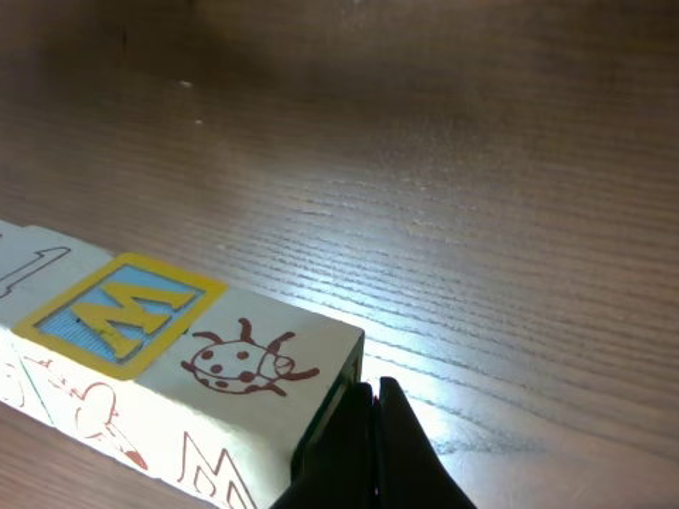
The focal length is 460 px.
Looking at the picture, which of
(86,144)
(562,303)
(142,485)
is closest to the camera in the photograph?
(562,303)

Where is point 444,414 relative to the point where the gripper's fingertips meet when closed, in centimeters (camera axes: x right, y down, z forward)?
(4.4, 3.9, 11.2)

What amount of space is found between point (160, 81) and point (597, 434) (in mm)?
248

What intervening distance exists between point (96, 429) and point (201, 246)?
13.2 cm

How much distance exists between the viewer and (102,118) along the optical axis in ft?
0.741

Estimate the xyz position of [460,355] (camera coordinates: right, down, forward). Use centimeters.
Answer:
(5.3, 4.4, 19.9)

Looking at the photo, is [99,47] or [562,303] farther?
[99,47]

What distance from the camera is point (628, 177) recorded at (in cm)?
16.6

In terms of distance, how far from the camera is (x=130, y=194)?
23.0 centimetres

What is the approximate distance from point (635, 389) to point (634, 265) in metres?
0.052

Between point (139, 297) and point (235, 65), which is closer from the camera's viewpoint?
point (139, 297)

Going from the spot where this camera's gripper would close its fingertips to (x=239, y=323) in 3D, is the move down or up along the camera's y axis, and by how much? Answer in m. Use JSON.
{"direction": "up", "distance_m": 0.019}

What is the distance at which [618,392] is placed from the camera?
183 mm

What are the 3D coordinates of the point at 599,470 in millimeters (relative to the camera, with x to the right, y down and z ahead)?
(112, 93, 192)

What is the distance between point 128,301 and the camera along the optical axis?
105mm

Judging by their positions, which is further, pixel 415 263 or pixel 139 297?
pixel 415 263

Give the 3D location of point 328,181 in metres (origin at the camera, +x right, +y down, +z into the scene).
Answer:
(-0.004, -0.032, 0.200)

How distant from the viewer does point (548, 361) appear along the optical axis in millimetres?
189

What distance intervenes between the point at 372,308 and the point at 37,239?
12.9 cm

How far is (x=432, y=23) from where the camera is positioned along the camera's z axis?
17.5 centimetres

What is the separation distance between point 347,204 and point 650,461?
0.550 feet

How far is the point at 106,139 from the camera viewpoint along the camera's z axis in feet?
0.747

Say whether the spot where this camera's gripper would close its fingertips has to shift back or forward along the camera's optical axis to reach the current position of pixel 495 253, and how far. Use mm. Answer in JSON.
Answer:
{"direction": "forward", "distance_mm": 91}

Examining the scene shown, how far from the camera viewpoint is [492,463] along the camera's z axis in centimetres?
20.5

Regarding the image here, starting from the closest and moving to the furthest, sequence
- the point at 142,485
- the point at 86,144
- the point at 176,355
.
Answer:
the point at 176,355, the point at 86,144, the point at 142,485

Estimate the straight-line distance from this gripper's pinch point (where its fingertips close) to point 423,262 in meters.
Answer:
0.110

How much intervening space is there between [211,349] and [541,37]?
0.159 m
